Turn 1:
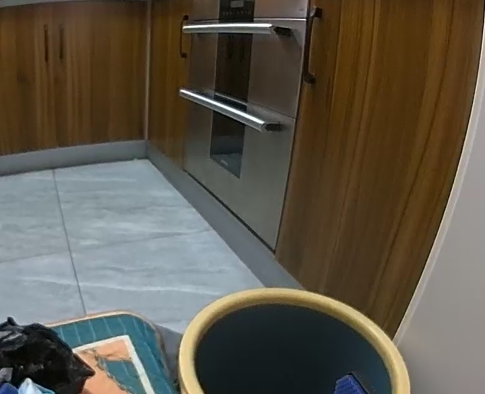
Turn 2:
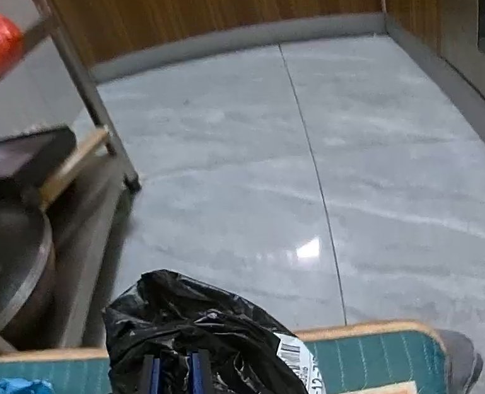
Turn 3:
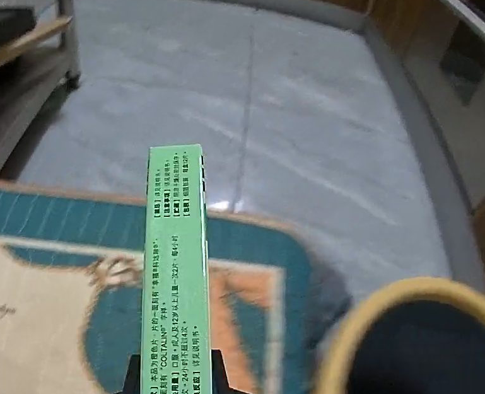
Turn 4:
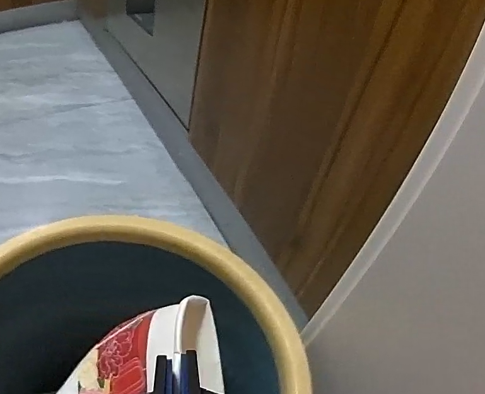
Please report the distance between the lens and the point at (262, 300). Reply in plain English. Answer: That's 26.7cm.
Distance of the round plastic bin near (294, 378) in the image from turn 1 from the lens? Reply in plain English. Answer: 52.5cm from the camera.
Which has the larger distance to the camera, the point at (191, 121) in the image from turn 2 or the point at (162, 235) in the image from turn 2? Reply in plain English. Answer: The point at (191, 121) in the image from turn 2 lies farther out.
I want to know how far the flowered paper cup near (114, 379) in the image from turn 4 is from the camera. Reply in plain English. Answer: Roughly 13.5cm from the viewpoint.
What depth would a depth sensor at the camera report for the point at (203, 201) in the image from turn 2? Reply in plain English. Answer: Roughly 82.5cm.
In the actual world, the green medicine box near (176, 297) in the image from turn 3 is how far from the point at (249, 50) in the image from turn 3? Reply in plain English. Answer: ~115.0cm
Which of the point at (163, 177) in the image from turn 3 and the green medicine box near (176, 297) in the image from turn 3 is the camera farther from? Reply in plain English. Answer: The point at (163, 177) in the image from turn 3 is further.
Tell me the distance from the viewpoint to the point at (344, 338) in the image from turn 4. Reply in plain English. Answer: 23.4cm, roughly.
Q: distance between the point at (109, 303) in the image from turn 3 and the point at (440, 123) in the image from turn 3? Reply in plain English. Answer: Best guess: 83.8cm.
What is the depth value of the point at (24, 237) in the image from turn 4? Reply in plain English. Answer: 25.8cm from the camera.
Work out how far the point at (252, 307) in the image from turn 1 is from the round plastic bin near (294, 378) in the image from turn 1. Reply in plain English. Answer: I'd say 14.6cm.
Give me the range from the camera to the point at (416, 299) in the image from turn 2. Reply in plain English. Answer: Estimated at 56.5cm.
